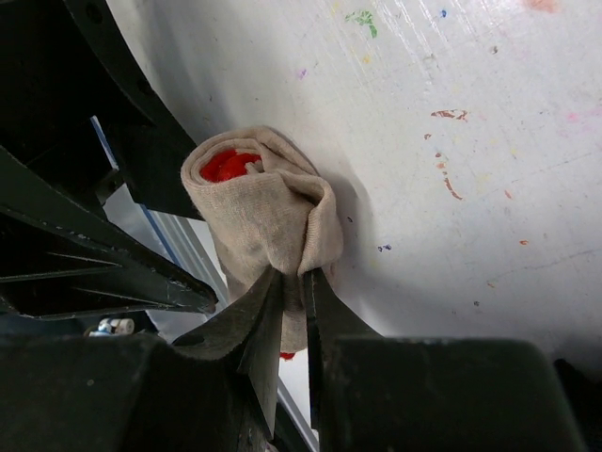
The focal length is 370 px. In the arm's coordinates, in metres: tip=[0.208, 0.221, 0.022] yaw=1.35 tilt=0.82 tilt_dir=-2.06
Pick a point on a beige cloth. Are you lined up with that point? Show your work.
Beige cloth: at (270, 216)
Spot straight below the gripper: (320, 252)
Gap right in the image: about 0.002 m
Gap up in the image: about 0.035 m
Image right, in the arm's axes = (cos(yaw), sin(yaw)) = (cos(1.35), sin(1.35)) = (0.219, 0.976)
Image up, in the arm's axes = (-sin(yaw), cos(yaw)) = (-0.976, 0.219)
Move = gap right * image right + gap up * image up = 0.002 * (0.219, 0.976) + 0.035 * (-0.976, 0.219) = (-0.034, 0.010) m
New position = tip + move = (0.208, 0.221) + (-0.034, 0.010) = (0.174, 0.231) m
Length of the move = sqrt((-0.034)^2 + 0.010^2) = 0.035 m
Lined up (within 0.02 m)? 0.035 >= 0.02, so no
